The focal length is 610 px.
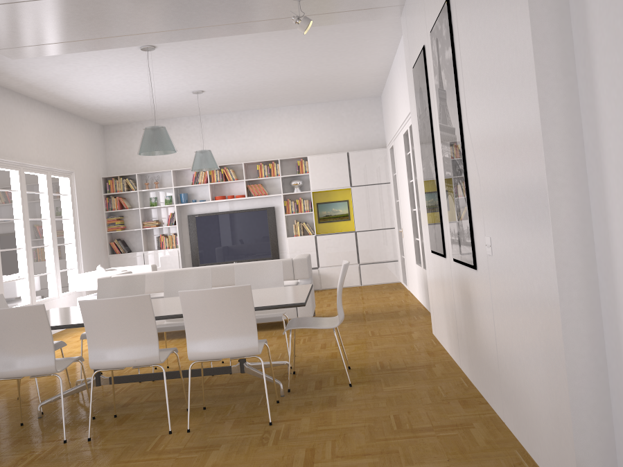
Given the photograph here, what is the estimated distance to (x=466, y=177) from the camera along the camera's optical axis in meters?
3.95

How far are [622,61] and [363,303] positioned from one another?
23.6ft

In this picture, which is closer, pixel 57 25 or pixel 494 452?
pixel 494 452

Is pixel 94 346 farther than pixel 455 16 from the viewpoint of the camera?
Yes

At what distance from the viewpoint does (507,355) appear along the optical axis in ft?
11.2

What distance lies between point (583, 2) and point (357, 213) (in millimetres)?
8969

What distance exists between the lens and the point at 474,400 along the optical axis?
412 centimetres

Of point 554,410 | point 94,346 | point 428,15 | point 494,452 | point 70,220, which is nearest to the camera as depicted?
point 554,410

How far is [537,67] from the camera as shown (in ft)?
8.05

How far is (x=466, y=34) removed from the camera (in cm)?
356

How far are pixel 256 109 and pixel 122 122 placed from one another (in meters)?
2.58

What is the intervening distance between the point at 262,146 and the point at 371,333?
5.88m

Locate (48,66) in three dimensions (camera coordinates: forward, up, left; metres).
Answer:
(7.55, 2.06, 3.25)

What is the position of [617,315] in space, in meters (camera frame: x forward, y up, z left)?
(2.33, -0.31, -1.16)

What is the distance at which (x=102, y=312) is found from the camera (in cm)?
402

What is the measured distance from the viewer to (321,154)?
11.3 metres

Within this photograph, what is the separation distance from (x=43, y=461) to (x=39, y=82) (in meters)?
5.94

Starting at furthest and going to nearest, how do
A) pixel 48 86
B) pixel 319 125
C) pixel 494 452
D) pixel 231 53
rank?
pixel 319 125 → pixel 48 86 → pixel 231 53 → pixel 494 452

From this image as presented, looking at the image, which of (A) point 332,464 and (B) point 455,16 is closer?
(A) point 332,464

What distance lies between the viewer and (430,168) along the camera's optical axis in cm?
535

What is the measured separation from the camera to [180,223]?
1164cm

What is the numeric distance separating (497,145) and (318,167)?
8.20 m

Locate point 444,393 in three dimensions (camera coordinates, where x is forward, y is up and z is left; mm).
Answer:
(4328, -1119, -930)
